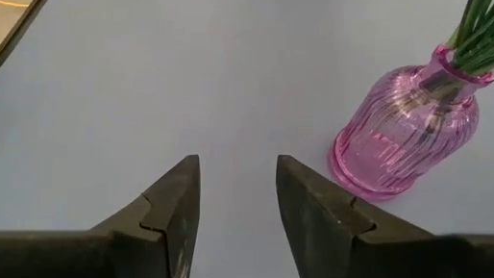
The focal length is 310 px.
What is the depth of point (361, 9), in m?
0.37
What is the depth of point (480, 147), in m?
0.27
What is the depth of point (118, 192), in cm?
25.2
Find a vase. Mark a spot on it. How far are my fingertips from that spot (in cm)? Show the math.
Where the fingertips would meet: at (239, 169), depth ≈ 10.9 cm
Vase: at (413, 121), depth ≈ 17.6 cm
Ahead = object depth − fingertip depth = 17.6 − 10.9 = 6.7 cm
Right of the fingertips ≈ 10.6 cm
Down from the fingertips ≈ -1.6 cm
Distance = √(ahead² + right² + down²) = √(6.7² + 10.6² + (-1.6)²) = 12.6 cm
